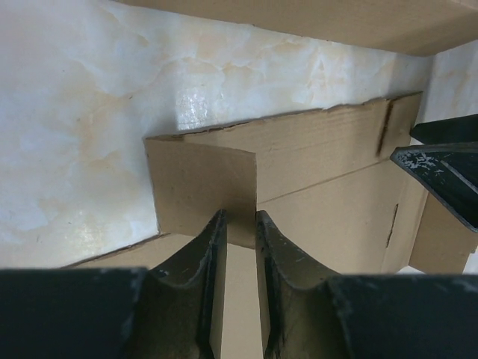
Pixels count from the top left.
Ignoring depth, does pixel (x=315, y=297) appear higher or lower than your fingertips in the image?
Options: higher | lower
lower
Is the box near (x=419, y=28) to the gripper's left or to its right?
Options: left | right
right
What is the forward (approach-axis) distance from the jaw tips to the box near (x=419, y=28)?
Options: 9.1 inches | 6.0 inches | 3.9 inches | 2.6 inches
3.9 inches
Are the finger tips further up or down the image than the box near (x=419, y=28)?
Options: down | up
down
